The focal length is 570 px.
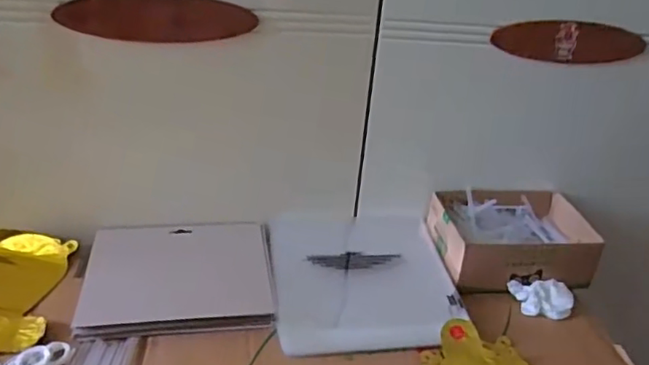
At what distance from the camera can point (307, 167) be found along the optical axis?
748 millimetres

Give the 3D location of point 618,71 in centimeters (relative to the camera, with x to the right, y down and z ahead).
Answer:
(38.6, -14.5, 73.2)

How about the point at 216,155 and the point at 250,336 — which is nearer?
the point at 250,336

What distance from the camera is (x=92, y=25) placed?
0.591 m

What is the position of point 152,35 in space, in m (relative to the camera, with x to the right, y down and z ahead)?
(-0.177, -0.152, 0.603)

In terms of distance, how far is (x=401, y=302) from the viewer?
2.111ft

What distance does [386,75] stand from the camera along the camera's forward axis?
0.722 m

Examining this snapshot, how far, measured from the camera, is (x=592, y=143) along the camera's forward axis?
782 mm

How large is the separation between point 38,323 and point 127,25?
309 mm

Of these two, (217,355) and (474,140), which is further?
(474,140)

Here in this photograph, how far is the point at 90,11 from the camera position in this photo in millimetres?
583

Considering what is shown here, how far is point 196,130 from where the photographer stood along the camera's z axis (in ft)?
2.381

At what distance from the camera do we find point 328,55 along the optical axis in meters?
0.719

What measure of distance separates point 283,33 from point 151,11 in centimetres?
16.9

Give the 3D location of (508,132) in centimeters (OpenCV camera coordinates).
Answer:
(25.3, -6.9, 77.3)

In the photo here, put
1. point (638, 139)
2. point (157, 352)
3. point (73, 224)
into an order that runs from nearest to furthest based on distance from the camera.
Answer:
point (157, 352)
point (73, 224)
point (638, 139)

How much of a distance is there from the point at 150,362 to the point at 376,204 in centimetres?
34.7

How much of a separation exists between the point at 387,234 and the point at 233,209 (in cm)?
20.7

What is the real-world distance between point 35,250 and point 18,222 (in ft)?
0.128

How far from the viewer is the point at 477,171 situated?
78.5 cm

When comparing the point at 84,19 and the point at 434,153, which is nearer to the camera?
the point at 84,19

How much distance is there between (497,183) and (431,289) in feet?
0.716

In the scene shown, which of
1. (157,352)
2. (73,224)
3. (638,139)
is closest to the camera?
(157,352)
